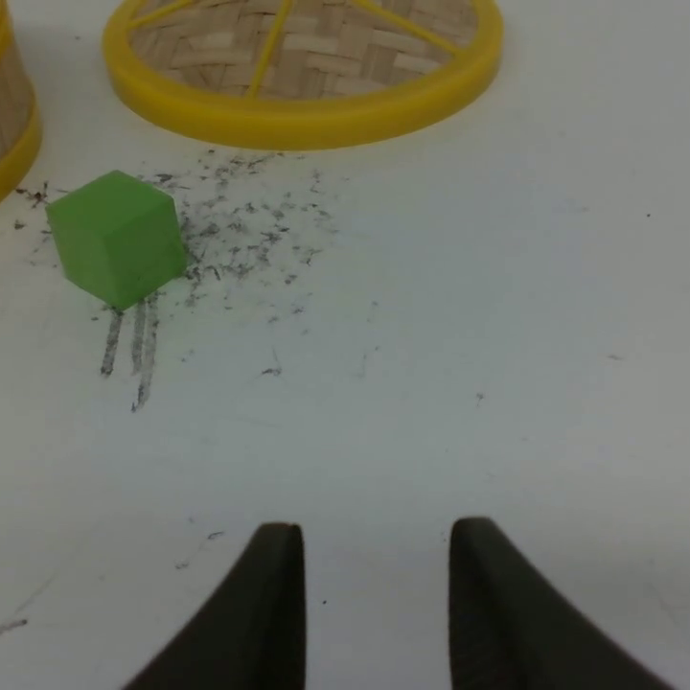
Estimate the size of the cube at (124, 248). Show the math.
True size ≈ 4.8 cm
Edges: (91, 182), (149, 295)
Size in pixels = √((149 − 91)² + (295 − 182)²) = 127 px
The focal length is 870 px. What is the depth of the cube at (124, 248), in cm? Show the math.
Depth = focal length × true size ÷ size in pixels = 870 × 4.8 ÷ 127 = 32.9 cm
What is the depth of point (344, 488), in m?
0.27
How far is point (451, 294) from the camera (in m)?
0.33
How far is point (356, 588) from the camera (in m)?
0.24
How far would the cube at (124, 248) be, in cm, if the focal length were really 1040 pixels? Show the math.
Depth = focal length × true size ÷ size in pixels = 1040 × 4.8 ÷ 127 = 39.3 cm
